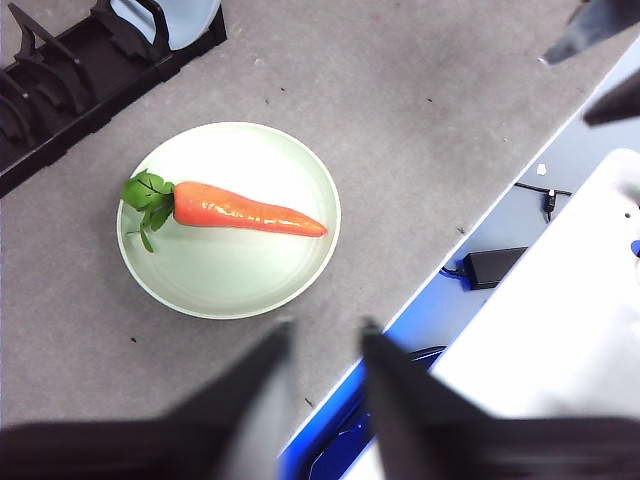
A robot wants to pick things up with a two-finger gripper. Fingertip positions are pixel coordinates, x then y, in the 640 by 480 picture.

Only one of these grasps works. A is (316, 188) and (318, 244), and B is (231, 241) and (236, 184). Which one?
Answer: B

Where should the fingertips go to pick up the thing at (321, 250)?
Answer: [[225, 238], [239, 190]]

